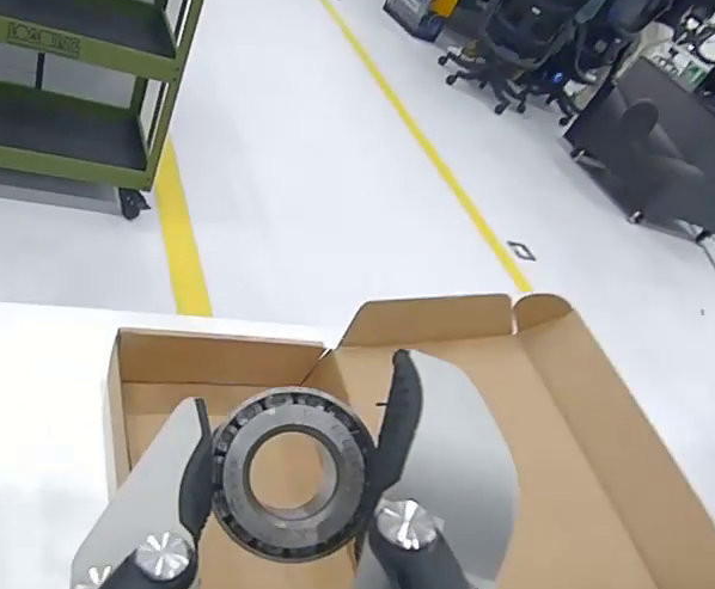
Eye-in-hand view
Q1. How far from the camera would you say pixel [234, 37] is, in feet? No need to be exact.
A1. 10 feet

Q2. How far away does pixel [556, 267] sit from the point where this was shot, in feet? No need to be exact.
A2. 9 feet

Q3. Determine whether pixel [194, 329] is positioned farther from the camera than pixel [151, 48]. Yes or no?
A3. No

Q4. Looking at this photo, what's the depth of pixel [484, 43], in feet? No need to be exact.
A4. 13 feet

